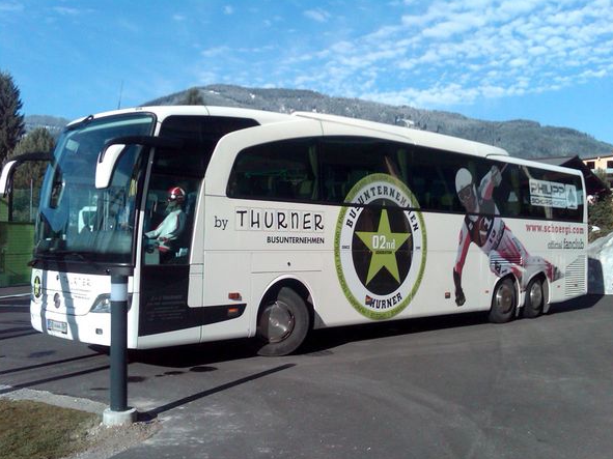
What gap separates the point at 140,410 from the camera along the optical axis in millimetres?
6597

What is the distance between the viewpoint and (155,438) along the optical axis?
5.74 metres

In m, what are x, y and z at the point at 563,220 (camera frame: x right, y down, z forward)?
(6.62, -0.24, 16.80)

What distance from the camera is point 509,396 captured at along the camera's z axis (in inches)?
303

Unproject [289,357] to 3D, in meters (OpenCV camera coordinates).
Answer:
(-0.25, 1.94, 9.83)

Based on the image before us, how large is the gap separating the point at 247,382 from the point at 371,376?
168 centimetres

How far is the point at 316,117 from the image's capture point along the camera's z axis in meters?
10.9

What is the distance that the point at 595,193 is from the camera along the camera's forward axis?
41.1m

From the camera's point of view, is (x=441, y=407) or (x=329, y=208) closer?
(x=441, y=407)

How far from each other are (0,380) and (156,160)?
3290 millimetres

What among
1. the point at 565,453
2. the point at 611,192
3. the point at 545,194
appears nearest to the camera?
the point at 565,453

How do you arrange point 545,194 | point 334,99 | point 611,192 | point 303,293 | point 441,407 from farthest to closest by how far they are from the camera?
point 334,99 → point 611,192 → point 545,194 → point 303,293 → point 441,407

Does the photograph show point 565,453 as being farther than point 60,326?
No

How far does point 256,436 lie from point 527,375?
15.1 ft

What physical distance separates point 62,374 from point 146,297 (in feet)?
5.16

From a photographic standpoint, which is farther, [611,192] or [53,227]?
[611,192]

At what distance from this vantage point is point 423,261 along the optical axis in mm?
12243

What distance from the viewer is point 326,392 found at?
7624 millimetres

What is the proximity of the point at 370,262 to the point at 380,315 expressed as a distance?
961mm

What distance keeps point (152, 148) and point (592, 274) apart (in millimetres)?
21835

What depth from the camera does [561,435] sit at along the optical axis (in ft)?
20.3

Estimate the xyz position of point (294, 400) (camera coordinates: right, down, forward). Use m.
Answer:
(-0.14, 1.89, 7.20)

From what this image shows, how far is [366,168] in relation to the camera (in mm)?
11172
